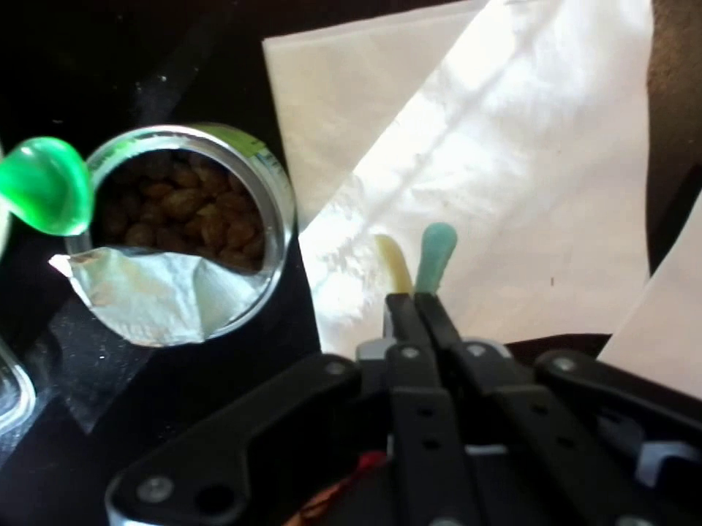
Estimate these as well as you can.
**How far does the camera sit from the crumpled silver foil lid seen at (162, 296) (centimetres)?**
Around 19.7 centimetres.

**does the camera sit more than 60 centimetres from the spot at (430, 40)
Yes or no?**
No.

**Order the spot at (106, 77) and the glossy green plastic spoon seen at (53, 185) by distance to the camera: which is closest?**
The glossy green plastic spoon seen at (53, 185).

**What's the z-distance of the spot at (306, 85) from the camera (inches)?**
Around 9.8 inches.

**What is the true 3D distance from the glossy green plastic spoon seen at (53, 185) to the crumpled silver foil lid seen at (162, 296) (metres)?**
Around 0.053 metres.

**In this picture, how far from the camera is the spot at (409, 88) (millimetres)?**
Around 251 millimetres.

